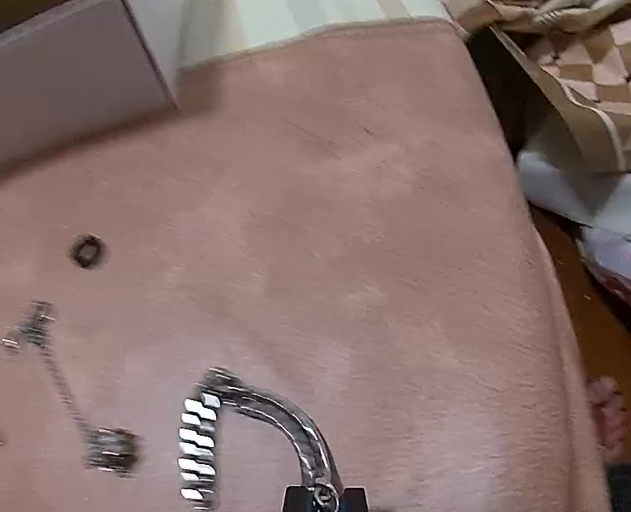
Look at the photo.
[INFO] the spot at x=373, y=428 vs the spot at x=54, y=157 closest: the spot at x=373, y=428
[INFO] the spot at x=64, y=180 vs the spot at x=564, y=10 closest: the spot at x=64, y=180
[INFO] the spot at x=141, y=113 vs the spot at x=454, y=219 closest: the spot at x=454, y=219
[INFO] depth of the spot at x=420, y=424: 14.0 centimeters
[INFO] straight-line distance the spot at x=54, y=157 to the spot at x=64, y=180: 2.3 centimeters
